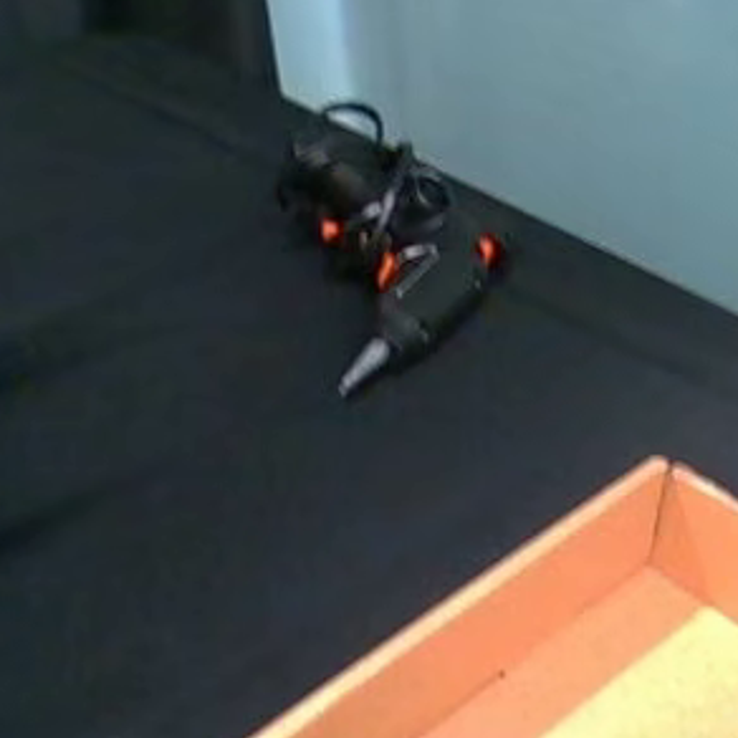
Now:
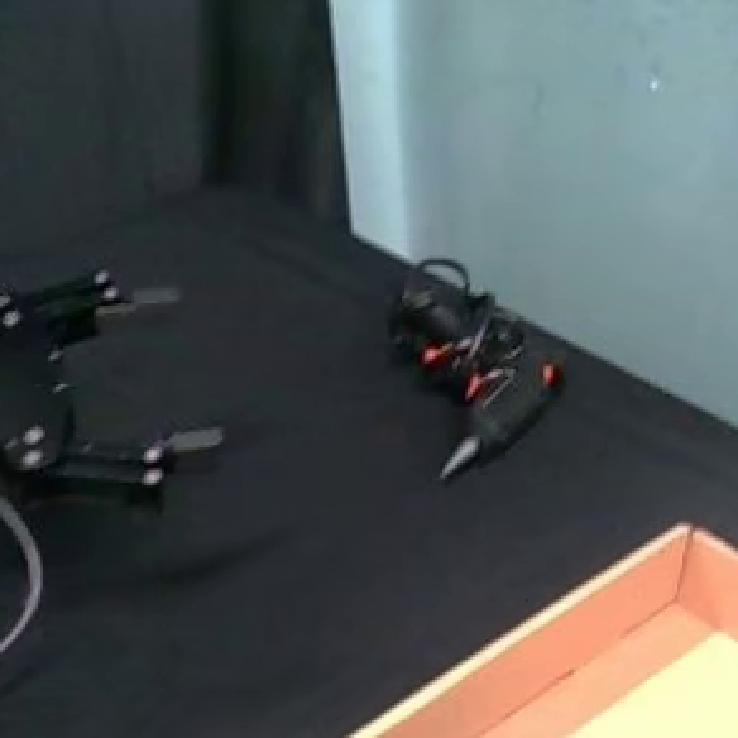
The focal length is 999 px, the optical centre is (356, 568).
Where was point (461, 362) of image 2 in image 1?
[368, 238]
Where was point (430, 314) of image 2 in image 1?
[331, 175]
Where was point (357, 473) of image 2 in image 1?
[230, 393]
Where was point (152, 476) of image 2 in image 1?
out of view
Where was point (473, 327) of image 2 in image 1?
[382, 189]
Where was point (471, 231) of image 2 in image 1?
[422, 89]
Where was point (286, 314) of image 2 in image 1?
[162, 186]
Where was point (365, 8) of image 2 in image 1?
out of view
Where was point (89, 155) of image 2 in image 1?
out of view
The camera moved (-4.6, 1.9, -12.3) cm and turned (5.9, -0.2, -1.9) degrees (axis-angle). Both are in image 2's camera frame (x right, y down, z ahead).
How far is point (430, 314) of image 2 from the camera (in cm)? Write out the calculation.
Same point in image 1: (331, 175)
Lens distortion: small
Corrected for the turn = (331, 175) rotated by (-5.9, 0.2, 1.9) degrees = (346, 289)
Parallax in x = 346 - 430 = -84 px
Pixels from centre = 346 - 356 = -10 px
Depth = (focal length · move right - pixels from centre · move ahead) / parallax = (999 · (-4.6) - (-10) · (-12.3)) / (-84) = (-4595.4 - 123) / (-84) = -4718.4 / (-84) = 56.2 cm
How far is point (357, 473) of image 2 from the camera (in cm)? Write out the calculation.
Same point in image 1: (230, 393)
Lens distortion: small
Corrected for the turn = (230, 393) rotated by (-5.9, 0.2, 1.9) degrees = (239, 494)
Parallax in x = 239 - 357 = -118 px
Pixels from centre = 239 - 356 = -117 px
Depth = (focal length · move right - pixels from centre · move ahead) / parallax = (999 · (-4.6) - (-117) · (-12.3)) / (-118) = (-4595.4 - 1439.1) / (-118) = -6034.5 / (-118) = 51.1 cm
